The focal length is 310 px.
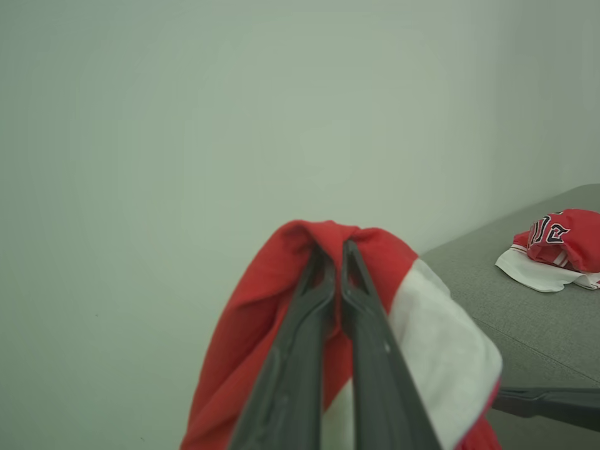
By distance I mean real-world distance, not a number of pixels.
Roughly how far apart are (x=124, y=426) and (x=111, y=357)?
0.467ft

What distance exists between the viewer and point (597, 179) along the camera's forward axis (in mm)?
1179

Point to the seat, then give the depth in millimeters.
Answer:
(589, 324), 377 millimeters

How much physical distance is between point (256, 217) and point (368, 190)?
0.820 feet

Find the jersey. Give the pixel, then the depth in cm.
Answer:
[569, 240], 44.8 cm

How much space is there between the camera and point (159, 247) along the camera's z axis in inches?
19.55

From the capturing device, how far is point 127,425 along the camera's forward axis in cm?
52.8

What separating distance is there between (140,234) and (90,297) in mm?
116

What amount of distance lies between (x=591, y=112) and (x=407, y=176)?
0.966m

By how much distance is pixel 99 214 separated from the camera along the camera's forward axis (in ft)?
1.488

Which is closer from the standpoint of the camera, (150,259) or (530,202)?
(150,259)

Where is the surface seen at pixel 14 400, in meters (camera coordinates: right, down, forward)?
(-0.420, 0.258, 0.448)

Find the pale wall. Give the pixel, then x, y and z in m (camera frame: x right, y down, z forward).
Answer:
(119,125), at (-0.246, -0.136, 0.440)

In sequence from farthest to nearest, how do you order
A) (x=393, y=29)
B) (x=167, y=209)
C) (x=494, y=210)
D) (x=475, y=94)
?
(x=494, y=210), (x=475, y=94), (x=393, y=29), (x=167, y=209)

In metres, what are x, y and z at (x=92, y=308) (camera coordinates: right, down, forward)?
(-0.311, 0.126, 0.473)

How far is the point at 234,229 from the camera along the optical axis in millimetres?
542

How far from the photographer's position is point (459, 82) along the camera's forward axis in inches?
26.71

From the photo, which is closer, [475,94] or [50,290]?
[50,290]

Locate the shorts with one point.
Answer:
(432, 324)

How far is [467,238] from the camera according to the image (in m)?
0.736

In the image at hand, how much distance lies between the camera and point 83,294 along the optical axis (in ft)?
1.522
